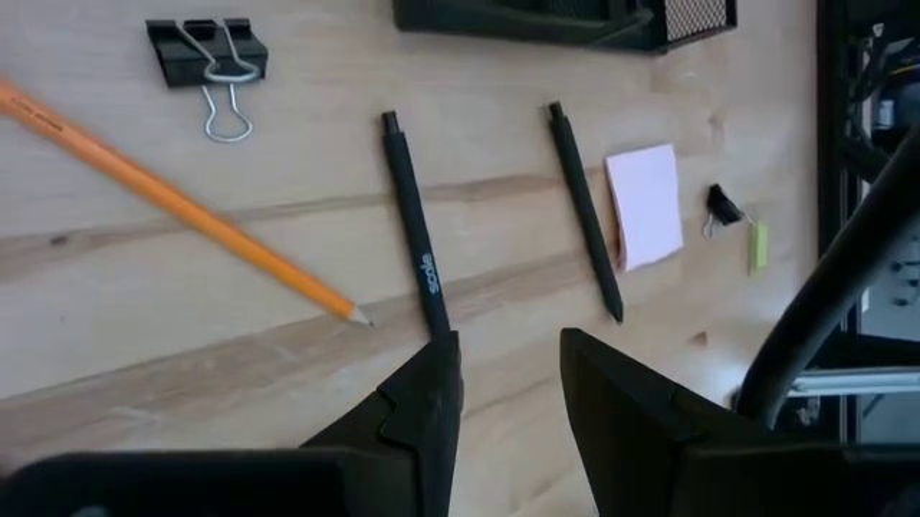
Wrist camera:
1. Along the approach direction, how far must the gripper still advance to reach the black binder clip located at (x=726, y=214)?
26.6 centimetres more.
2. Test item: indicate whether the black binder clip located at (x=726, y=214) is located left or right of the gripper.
Going by the photo, right.
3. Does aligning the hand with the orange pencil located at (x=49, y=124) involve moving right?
no
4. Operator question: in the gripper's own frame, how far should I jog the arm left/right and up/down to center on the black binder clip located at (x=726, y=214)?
It's 20.0 centimetres to the right and 3.5 centimetres down in the gripper's frame.
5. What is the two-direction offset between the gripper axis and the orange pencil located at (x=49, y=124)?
To line the gripper up with the orange pencil located at (x=49, y=124) in its own frame, it should move 13.6 centimetres to the left and 4.7 centimetres up.
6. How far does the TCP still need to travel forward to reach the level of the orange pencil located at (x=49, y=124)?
That'd be 4.9 centimetres.
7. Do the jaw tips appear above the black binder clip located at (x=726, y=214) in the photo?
No.
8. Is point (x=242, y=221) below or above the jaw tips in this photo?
Point (x=242, y=221) appears above the jaw tips in the photo.
